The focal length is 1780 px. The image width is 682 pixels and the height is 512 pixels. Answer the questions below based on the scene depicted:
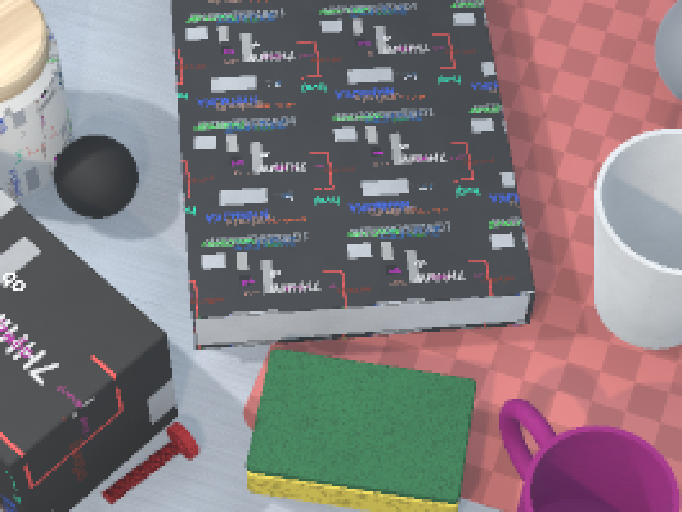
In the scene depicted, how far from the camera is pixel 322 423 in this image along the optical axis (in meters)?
0.842

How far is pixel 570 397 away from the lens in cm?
88.5

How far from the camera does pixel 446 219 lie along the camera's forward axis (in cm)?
90.3

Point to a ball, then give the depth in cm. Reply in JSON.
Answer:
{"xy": [96, 176], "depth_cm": 90.4}

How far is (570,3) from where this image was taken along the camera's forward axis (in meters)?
1.022

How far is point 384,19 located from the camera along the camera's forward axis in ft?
3.191

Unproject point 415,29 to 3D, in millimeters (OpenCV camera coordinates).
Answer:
(41, -123, 969)

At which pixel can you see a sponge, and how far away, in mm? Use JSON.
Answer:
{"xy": [361, 436], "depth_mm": 839}

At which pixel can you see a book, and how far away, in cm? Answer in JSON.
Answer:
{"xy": [343, 137], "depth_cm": 92.9}

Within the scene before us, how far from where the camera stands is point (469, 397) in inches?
33.50

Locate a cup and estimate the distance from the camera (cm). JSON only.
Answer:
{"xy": [678, 225], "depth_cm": 90.7}

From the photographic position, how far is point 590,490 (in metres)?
0.841

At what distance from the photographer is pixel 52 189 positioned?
94.6 cm
